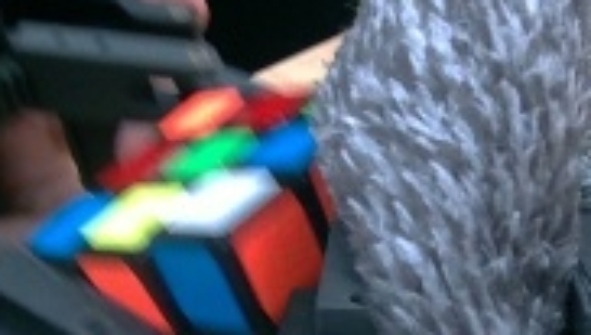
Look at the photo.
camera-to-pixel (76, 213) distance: 0.134m
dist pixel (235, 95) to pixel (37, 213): 0.081m
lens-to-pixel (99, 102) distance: 0.187m
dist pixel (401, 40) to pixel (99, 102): 0.125m
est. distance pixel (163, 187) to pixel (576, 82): 0.080m
